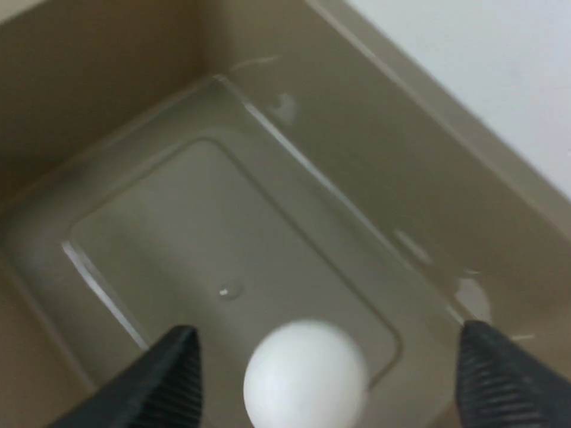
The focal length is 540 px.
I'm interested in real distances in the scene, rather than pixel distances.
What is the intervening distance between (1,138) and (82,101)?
0.044m

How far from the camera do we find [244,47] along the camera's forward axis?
31.3 cm

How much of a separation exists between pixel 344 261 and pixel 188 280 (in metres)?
0.084

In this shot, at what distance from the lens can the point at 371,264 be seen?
0.957 ft

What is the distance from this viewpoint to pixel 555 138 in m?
0.214

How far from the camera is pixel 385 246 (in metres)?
0.296

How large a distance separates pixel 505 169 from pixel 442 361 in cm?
11.0

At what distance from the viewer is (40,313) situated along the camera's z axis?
0.909 feet

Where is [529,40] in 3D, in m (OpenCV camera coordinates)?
(0.091, -0.065, 0.199)

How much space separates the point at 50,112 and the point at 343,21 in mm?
159

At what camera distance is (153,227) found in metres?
0.299

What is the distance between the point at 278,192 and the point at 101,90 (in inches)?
4.37

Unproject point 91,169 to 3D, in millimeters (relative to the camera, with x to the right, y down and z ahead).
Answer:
(-110, -25, 314)

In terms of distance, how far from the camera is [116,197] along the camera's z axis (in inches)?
12.04

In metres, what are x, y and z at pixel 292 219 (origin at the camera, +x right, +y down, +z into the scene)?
(0.004, 0.003, 0.302)

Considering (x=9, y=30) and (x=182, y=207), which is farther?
(x=182, y=207)

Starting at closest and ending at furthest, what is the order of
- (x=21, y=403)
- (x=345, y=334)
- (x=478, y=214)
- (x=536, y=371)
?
(x=536, y=371) → (x=21, y=403) → (x=478, y=214) → (x=345, y=334)

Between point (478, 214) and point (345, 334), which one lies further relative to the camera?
point (345, 334)

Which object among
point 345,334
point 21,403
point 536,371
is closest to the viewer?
point 536,371

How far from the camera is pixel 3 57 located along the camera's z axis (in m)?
0.257

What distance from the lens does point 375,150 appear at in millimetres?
265

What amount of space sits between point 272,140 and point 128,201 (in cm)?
8.9
